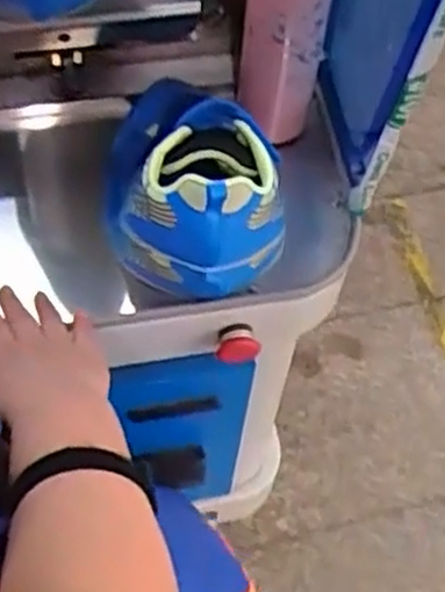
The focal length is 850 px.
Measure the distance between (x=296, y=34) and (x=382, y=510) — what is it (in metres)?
0.969

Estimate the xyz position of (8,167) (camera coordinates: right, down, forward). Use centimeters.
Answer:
(-20.5, -12.2, 83.6)

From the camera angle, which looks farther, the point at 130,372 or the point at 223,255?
the point at 130,372

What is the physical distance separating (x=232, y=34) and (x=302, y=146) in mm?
135

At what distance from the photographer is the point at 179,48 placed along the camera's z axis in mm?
857

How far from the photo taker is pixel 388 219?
169.8 cm

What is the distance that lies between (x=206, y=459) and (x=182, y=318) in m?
0.300

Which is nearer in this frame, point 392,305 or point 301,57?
point 301,57

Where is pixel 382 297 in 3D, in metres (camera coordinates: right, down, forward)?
(0.304, 0.004, 1.615)

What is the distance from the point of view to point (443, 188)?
1748mm

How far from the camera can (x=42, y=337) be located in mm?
626

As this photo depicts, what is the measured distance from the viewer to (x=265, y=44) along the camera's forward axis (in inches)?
27.57

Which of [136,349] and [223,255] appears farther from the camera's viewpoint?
[136,349]

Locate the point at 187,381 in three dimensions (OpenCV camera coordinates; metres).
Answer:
(-0.032, 0.080, 0.794)

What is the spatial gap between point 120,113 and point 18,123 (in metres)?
0.095

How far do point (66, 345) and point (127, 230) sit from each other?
10.2 centimetres

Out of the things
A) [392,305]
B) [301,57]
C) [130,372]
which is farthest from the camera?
[392,305]

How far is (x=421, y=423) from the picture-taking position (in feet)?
4.945

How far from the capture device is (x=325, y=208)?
75.7cm

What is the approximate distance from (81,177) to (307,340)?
32.35 inches

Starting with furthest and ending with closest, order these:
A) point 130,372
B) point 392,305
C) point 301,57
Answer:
point 392,305
point 130,372
point 301,57

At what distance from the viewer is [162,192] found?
61.6 cm

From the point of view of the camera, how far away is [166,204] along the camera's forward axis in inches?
24.27
